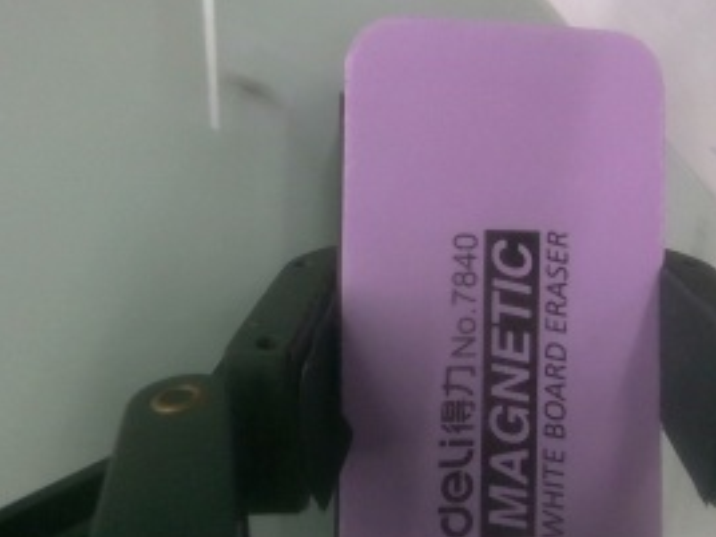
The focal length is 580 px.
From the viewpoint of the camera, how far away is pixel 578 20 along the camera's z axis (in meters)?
0.271

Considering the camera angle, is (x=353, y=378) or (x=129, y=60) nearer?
(x=353, y=378)

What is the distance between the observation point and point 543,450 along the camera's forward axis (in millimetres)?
77

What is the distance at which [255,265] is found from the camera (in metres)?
0.116

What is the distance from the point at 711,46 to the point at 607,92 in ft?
0.670

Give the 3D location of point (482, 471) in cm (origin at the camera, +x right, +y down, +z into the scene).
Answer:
(1.7, 2.7, 7.7)

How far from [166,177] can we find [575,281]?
74 mm

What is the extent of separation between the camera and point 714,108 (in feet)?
0.732

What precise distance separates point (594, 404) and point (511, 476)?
15 mm

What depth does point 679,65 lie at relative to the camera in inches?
9.32

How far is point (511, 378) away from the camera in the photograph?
7.8 cm

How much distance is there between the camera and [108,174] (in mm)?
105

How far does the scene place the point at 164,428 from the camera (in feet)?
0.205

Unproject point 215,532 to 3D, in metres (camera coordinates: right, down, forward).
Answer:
(-0.011, 0.022, 0.050)

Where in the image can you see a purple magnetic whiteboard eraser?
(498,281)

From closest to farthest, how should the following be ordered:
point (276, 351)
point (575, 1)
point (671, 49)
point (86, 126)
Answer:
point (276, 351), point (86, 126), point (671, 49), point (575, 1)
